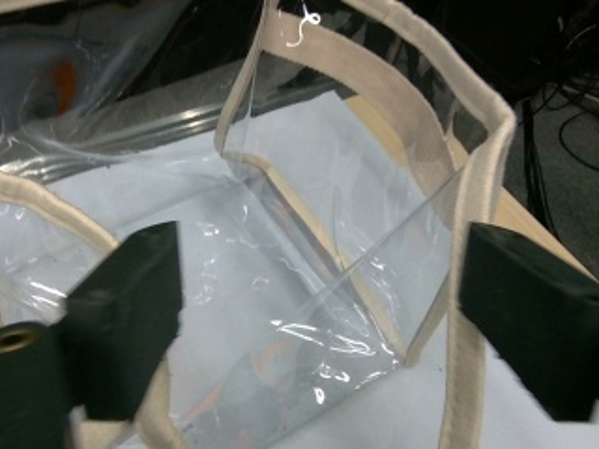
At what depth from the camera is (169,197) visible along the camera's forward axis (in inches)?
13.62

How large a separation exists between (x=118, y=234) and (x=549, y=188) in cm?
130.6

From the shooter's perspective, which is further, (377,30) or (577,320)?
(377,30)

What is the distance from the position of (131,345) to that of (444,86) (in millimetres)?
161

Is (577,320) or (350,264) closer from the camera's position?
(577,320)

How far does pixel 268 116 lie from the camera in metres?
0.412

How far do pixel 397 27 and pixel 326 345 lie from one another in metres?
0.208

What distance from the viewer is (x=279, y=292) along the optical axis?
1.020 feet

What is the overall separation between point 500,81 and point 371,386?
1.421 metres

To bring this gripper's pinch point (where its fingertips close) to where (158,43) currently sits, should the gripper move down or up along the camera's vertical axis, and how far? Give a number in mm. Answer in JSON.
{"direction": "up", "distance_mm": 109}

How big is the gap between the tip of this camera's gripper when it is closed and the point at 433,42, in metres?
0.128

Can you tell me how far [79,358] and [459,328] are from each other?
0.086 meters

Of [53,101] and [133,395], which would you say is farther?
[53,101]

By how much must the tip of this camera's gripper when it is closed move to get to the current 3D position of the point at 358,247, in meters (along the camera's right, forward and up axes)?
(0.043, 0.226, -0.013)

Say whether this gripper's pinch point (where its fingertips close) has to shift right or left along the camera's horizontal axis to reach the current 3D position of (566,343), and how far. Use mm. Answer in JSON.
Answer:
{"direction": "right", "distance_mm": 39}

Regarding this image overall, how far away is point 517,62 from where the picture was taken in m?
1.334

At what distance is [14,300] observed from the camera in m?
0.284

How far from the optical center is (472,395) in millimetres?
116

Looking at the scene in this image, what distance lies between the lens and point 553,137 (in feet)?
4.508

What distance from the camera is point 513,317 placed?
3.17 inches

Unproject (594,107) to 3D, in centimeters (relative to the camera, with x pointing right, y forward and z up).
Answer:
(104.6, 146.4, 41.6)

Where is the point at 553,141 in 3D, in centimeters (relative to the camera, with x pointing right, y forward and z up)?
(83.9, 136.3, 27.6)

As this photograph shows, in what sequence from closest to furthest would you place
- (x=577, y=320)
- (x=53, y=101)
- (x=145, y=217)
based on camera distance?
(x=577, y=320) → (x=53, y=101) → (x=145, y=217)

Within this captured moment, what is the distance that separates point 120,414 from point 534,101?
170.6 centimetres

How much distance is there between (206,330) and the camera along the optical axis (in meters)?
0.290

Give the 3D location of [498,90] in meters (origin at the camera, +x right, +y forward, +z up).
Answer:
(0.684, 1.410, 0.460)

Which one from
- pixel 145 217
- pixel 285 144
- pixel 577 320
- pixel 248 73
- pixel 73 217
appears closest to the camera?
pixel 577 320
